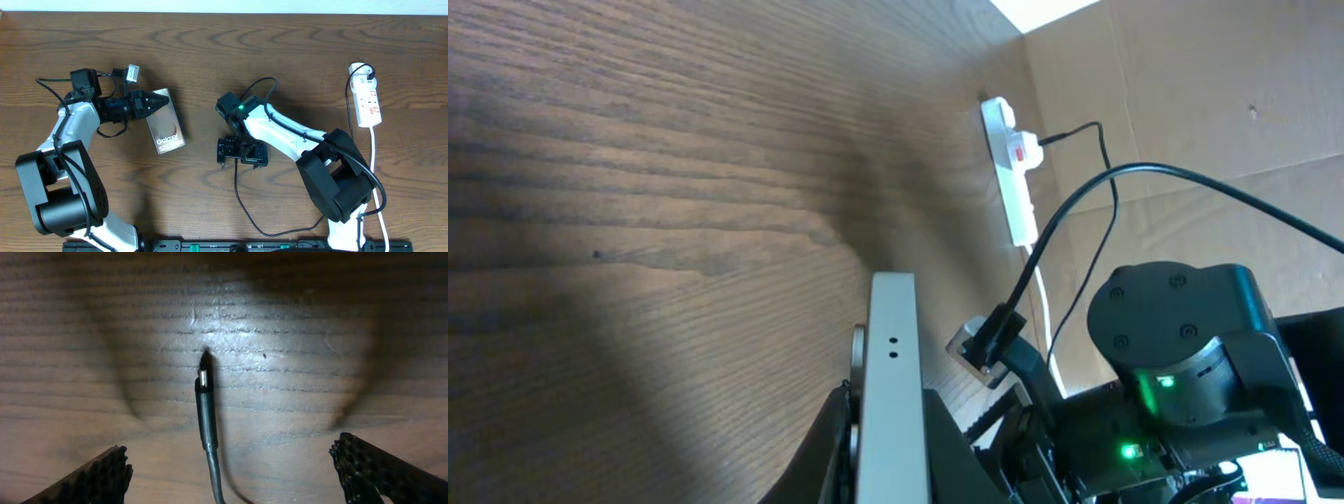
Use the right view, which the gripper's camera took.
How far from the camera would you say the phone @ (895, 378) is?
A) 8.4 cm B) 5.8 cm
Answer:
A) 8.4 cm
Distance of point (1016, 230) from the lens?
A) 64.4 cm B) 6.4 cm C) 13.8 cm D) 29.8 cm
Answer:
A) 64.4 cm
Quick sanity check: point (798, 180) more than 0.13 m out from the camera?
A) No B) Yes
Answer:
B) Yes
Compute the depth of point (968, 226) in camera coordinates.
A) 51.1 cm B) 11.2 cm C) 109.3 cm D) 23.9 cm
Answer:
A) 51.1 cm
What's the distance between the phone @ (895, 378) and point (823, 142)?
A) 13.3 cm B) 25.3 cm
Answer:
B) 25.3 cm
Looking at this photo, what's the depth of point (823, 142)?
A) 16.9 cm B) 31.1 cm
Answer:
B) 31.1 cm
